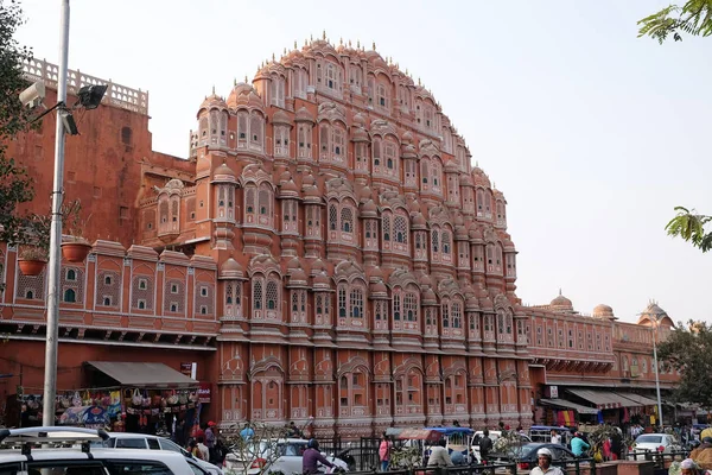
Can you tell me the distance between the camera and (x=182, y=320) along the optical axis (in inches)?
1296

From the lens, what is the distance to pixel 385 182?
150 ft

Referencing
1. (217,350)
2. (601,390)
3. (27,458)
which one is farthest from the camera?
(601,390)

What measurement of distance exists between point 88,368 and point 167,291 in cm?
458

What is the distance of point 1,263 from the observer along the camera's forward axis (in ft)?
89.2

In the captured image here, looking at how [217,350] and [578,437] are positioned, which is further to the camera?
[217,350]

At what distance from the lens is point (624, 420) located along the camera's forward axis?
60438 mm

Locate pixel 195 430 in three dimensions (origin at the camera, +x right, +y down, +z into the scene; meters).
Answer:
(-5.44, 6.53, 26.64)

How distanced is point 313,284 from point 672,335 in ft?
101

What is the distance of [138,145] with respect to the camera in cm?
3978

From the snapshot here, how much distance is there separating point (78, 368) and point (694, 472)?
2429 cm

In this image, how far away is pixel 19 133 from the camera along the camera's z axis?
34.7 m

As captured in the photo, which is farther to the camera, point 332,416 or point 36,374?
point 332,416

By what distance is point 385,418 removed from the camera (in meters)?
40.6

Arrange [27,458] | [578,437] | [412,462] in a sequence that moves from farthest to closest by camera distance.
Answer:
[578,437]
[412,462]
[27,458]

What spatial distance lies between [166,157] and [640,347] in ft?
148

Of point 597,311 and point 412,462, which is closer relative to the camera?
point 412,462

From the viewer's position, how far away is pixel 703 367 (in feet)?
169

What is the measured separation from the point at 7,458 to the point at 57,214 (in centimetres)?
815

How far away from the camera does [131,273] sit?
3139 cm

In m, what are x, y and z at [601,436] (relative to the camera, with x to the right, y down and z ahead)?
(8.28, 6.71, 26.58)

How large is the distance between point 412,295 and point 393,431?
1357 centimetres

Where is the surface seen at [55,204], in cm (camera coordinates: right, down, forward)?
(-560, -61, 1466)
